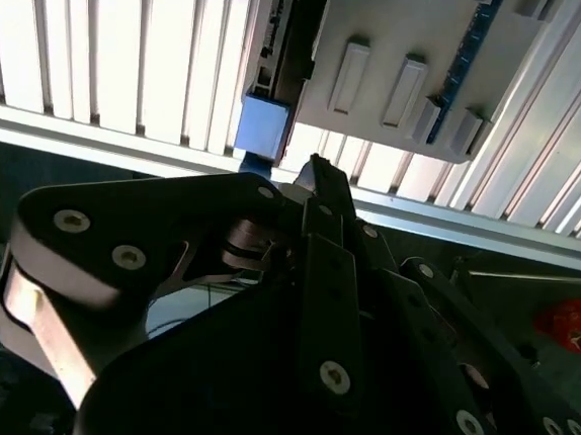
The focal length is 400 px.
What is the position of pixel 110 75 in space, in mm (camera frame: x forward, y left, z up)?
(329, 149, 118)

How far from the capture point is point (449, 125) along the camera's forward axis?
33.3 centimetres

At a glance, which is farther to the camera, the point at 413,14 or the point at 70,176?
the point at 70,176

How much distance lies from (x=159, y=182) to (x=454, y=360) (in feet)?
0.260

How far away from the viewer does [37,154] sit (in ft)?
4.225

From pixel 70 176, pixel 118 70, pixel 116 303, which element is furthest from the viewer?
pixel 70 176

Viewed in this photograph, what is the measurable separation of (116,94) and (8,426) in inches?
75.74

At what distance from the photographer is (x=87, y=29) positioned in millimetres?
310

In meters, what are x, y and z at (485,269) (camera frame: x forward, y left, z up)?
(1.264, -0.618, -0.165)

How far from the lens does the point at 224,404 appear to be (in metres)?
0.063

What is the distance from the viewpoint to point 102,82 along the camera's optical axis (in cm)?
33.3

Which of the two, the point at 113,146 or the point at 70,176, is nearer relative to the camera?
the point at 113,146

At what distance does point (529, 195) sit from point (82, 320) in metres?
0.407

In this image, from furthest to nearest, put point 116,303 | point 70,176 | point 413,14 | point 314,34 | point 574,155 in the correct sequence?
point 70,176 > point 574,155 > point 413,14 > point 314,34 > point 116,303

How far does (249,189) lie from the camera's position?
11.5 cm

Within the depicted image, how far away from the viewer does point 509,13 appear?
287 mm

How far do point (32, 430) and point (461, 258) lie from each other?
1.785 metres

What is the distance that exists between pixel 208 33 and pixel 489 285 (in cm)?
129.5

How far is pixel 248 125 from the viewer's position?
18.6cm

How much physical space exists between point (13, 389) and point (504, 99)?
7.180 ft

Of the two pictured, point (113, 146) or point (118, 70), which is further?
point (113, 146)

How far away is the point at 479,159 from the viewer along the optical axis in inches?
14.15

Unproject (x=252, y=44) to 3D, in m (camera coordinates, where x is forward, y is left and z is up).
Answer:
(0.307, 0.029, 0.134)
